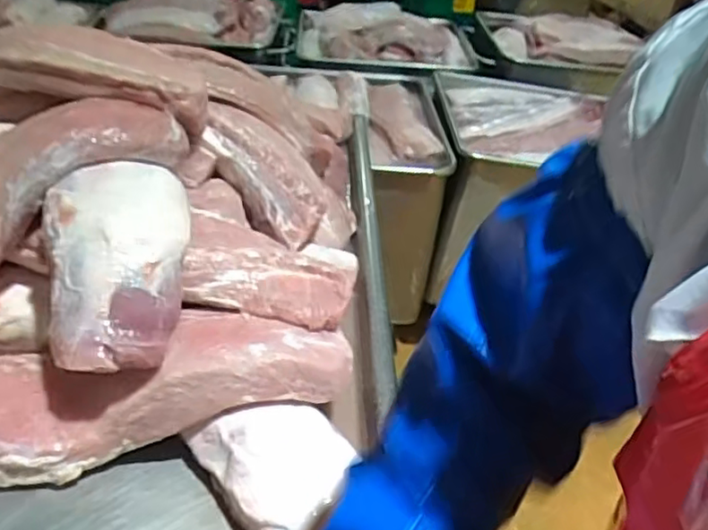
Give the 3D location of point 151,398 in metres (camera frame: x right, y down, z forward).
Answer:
(-0.191, 0.127, 0.603)

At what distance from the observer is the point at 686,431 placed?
209 millimetres

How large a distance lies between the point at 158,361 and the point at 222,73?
41.4 cm

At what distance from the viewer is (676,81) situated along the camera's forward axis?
0.253 metres

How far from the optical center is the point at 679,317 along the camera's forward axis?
21.4cm

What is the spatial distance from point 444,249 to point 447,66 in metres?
0.766

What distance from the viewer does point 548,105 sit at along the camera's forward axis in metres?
1.753

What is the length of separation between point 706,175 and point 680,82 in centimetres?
4.6

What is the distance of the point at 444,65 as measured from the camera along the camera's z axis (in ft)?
6.937

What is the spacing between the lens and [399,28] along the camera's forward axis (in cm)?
231.7

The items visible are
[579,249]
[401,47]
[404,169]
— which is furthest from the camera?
[401,47]

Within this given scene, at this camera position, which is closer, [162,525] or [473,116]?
[162,525]

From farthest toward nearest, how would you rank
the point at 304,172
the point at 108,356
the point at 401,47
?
the point at 401,47, the point at 304,172, the point at 108,356

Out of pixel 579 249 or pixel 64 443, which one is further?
pixel 64 443

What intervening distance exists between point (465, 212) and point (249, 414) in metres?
1.107

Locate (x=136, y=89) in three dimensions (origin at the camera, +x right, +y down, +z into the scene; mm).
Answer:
(-242, -196, 711)

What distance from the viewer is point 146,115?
0.679 m

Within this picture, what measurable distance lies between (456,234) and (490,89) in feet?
1.912

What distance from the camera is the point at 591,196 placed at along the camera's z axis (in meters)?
0.294

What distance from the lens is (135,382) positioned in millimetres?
607

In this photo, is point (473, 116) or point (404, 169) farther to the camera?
point (473, 116)

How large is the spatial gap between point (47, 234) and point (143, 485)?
0.848 ft

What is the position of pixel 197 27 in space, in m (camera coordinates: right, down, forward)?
(-0.551, -0.839, 2.251)
